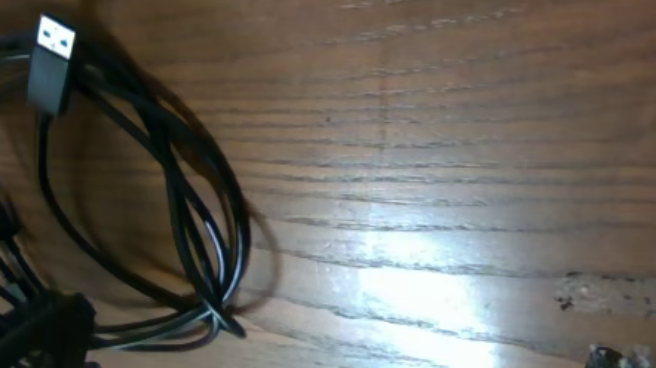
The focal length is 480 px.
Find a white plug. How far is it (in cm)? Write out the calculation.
Position in the image: (55, 36)
Opposite edges: (39, 28), (72, 46)
Size in the image = sqrt((72 - 39)^2 + (46 - 28)^2) = 38 px
Real size: about 1.3 cm
Distance from the camera = focal length * real size / size in the image = 480 * 1.3 / 38 = 16.4 cm
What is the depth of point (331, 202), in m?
0.18
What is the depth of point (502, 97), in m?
0.15
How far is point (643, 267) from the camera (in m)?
0.15
